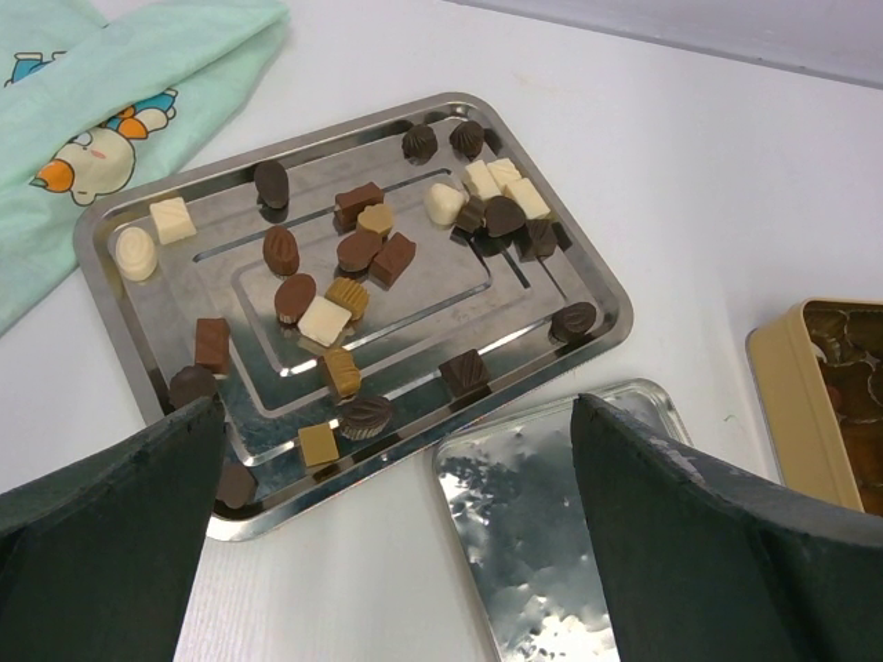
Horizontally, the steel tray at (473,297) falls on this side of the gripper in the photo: right
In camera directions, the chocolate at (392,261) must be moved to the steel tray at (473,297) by 6.0 cm to the right, 2.5 cm down and 1.7 cm forward.
